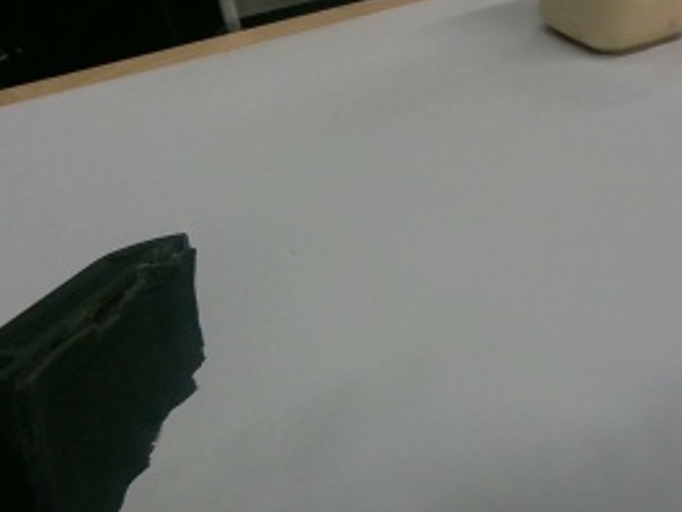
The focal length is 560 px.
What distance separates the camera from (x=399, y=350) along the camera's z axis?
0.618 feet

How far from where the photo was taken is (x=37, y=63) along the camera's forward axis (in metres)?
1.665

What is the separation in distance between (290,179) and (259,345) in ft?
0.333

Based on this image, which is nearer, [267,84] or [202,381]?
[202,381]

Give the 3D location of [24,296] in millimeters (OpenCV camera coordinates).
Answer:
(-125, 16, 245)

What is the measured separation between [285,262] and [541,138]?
0.465ft

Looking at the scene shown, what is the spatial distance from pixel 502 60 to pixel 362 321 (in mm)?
225

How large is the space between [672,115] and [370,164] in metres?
0.159

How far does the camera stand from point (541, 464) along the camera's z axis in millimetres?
150

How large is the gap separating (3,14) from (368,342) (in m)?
1.764

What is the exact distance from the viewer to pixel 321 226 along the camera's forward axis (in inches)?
9.68

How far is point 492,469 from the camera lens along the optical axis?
152 millimetres

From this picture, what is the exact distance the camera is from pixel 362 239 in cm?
23.4

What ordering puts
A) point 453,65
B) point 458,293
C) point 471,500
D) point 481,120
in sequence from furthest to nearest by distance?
point 453,65
point 481,120
point 458,293
point 471,500

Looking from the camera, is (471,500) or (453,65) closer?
(471,500)

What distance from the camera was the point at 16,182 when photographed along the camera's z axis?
1.043 ft

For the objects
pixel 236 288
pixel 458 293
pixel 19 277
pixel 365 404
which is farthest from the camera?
pixel 19 277

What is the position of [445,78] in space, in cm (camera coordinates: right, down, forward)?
(6.4, -10.9, 33.5)

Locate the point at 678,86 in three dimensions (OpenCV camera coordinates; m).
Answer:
(0.187, -0.094, 0.286)

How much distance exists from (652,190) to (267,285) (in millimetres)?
166

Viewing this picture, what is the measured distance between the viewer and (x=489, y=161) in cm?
26.2

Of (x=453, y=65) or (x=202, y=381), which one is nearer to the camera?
(x=202, y=381)

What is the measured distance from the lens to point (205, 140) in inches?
12.61
